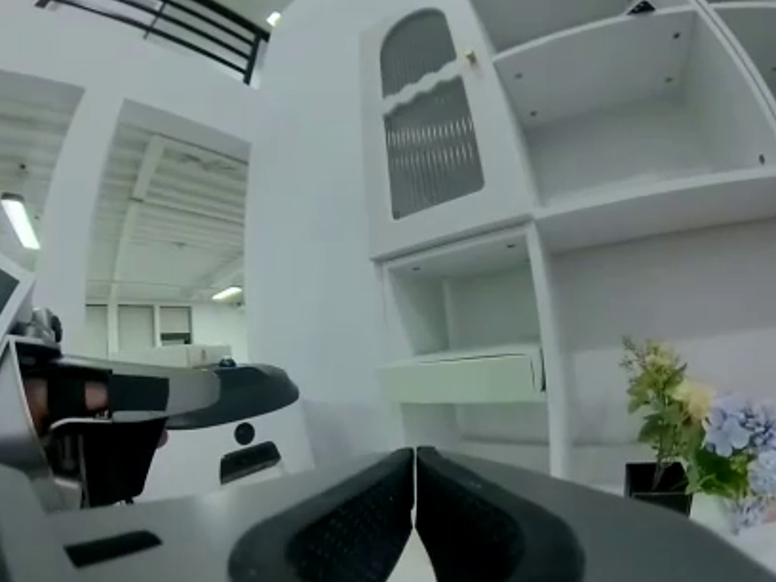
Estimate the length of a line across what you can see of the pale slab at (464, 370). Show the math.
True size ≈ 7.2 cm
Edge pixels: (464, 350), (464, 404)
Size in the image = 404 - 350 = 54 px
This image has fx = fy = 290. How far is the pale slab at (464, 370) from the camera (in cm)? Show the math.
Distance = focal length * true size / size in the image = 290 * 7.2 / 54 = 38.7 cm
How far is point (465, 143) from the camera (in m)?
0.430
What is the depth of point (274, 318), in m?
1.154
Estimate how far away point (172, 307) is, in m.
4.386
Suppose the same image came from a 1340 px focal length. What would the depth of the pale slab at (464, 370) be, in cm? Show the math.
Distance = focal length * true size / size in the image = 1340 * 7.2 / 54 = 178.7 cm
